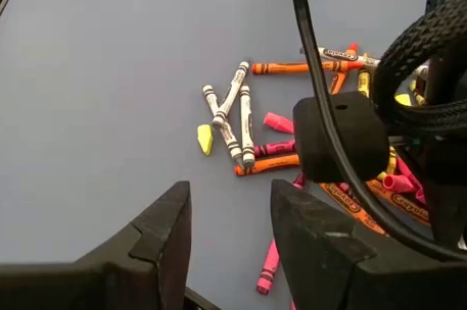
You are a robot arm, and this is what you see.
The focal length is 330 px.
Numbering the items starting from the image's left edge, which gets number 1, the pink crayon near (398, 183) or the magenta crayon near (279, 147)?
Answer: the magenta crayon
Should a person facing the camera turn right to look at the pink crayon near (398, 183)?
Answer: no
